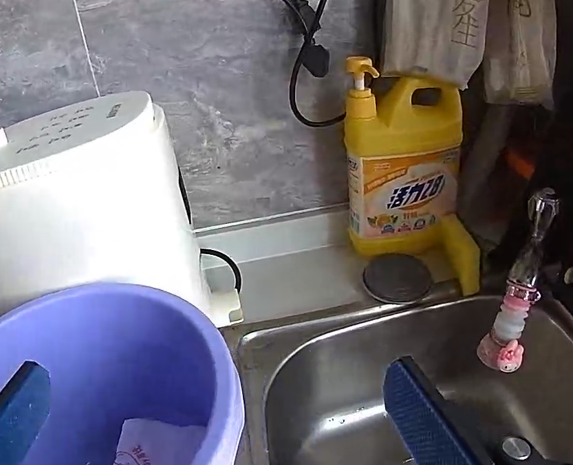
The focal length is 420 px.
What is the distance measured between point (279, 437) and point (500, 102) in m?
0.45

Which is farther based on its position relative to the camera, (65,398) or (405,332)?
(405,332)

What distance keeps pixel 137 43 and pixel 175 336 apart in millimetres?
332

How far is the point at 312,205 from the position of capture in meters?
0.56

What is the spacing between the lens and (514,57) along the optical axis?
1.331ft

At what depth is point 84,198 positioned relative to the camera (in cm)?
25.4

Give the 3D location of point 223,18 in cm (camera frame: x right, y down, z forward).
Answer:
(-6.1, -23.6, 41.9)

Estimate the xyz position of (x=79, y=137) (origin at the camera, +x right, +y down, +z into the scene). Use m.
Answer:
(-0.143, -0.069, 0.265)

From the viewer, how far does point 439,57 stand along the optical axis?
1.322ft

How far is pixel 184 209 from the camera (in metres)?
0.35

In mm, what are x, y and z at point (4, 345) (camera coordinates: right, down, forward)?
(-190, 78, 235)

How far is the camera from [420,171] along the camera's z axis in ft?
1.53

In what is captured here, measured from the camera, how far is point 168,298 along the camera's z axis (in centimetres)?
24.7

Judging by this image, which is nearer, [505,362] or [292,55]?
[505,362]

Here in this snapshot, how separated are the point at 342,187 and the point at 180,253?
283mm

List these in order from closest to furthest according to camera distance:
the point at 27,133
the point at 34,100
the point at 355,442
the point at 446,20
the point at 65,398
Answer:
the point at 65,398 < the point at 27,133 < the point at 446,20 < the point at 34,100 < the point at 355,442

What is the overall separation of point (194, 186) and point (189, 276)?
194 mm

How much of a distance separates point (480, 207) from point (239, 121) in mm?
339

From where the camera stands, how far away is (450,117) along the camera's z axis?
448mm

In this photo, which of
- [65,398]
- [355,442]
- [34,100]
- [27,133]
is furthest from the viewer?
[355,442]

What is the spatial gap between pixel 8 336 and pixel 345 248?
0.42 metres

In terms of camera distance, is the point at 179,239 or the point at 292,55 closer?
the point at 179,239

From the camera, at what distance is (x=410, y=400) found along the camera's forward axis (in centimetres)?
9.9
